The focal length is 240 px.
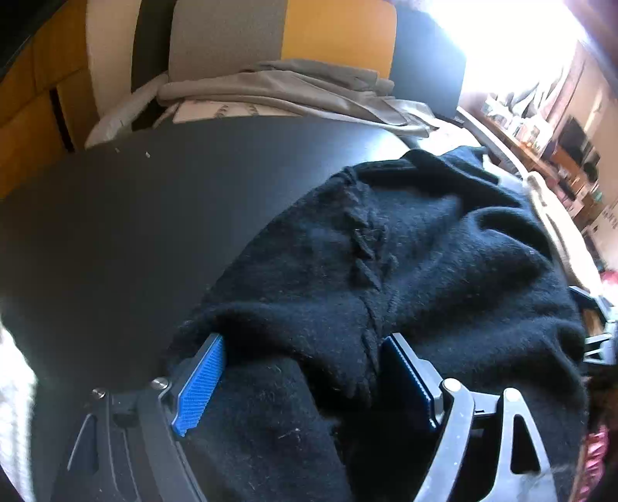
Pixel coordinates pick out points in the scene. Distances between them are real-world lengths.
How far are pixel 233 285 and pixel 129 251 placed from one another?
0.096 meters

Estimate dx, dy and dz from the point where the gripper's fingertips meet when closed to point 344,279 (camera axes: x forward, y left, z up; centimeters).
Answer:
(0.4, -2.3, 2.8)

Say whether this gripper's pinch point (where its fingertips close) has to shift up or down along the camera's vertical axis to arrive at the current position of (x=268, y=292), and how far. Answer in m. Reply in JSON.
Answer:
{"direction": "up", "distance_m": 0.022}

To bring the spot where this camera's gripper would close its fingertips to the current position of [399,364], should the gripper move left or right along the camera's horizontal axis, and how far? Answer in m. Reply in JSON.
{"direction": "right", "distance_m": 0.042}

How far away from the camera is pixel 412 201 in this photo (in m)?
0.192

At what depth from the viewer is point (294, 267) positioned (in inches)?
5.31

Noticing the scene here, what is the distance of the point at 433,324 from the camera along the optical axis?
12.5cm

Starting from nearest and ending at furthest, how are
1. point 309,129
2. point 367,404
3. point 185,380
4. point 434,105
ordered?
1. point 185,380
2. point 367,404
3. point 309,129
4. point 434,105

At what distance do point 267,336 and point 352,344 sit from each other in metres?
0.040

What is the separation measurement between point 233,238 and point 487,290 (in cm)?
18.2

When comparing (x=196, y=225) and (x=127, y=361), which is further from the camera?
(x=196, y=225)

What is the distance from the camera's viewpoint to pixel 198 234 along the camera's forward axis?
6.27 inches

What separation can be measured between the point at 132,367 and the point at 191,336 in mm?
49

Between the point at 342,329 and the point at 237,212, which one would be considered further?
the point at 237,212

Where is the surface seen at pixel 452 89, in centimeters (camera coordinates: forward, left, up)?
(62.6, -61.3, 74.1)

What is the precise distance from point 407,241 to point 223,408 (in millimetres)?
155

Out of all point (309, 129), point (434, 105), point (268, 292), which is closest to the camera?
point (268, 292)

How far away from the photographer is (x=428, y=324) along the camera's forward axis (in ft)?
0.410

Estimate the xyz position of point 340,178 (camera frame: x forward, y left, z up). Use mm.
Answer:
(186, -29, 74)

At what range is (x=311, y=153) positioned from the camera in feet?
0.767

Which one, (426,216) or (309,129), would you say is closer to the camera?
(426,216)

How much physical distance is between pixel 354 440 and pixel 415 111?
812 millimetres

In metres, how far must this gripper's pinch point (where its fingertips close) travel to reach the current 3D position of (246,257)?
0.055

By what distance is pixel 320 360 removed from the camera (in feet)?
0.318

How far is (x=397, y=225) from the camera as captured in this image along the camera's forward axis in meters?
0.167

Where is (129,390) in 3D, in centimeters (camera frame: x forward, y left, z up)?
(9.6, 10.2, -7.2)

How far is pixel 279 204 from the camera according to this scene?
18.5cm
